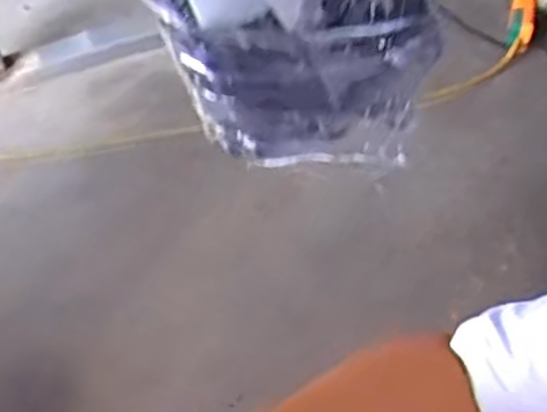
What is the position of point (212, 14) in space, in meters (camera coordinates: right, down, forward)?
(-0.016, -0.049, 0.210)

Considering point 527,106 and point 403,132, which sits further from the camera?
point 527,106

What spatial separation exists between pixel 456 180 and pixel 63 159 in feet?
1.742

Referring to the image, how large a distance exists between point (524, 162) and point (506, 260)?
0.473 ft

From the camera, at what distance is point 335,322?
3.364ft

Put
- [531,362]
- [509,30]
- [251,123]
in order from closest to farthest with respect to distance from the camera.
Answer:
[251,123], [531,362], [509,30]

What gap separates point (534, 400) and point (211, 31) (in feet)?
0.685

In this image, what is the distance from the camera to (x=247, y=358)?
1.024 m

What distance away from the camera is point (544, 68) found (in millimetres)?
1102

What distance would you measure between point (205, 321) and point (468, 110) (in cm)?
43.9

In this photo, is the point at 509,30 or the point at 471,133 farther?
the point at 509,30

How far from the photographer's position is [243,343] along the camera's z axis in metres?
1.033

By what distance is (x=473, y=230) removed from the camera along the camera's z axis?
969 mm

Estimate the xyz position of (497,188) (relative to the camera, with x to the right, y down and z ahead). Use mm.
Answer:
(279, -22, 1002)

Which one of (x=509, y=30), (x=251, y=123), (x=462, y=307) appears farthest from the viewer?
(x=509, y=30)

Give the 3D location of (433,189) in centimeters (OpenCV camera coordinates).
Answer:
(19.6, -2.0, 98.8)

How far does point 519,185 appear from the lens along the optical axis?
1.000 metres

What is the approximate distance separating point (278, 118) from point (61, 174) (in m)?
0.913

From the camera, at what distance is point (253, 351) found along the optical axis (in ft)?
3.392

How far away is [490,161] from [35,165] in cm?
61.0

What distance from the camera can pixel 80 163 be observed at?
1122mm

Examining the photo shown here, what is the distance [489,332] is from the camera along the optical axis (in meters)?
0.360

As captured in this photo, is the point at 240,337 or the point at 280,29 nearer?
the point at 280,29
